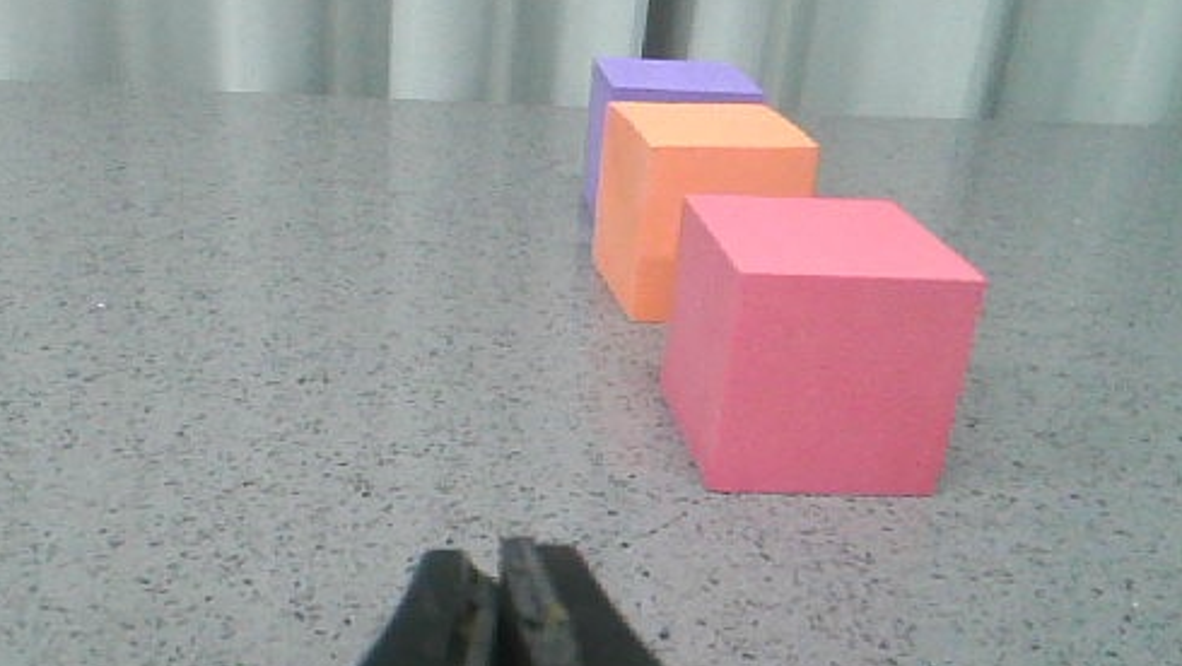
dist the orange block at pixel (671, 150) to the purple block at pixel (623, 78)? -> 11.3 centimetres.
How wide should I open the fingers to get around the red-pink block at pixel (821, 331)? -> 8.0 centimetres.
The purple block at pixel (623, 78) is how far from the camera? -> 48.2 centimetres.
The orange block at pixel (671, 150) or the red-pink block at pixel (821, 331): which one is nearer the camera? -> The red-pink block.
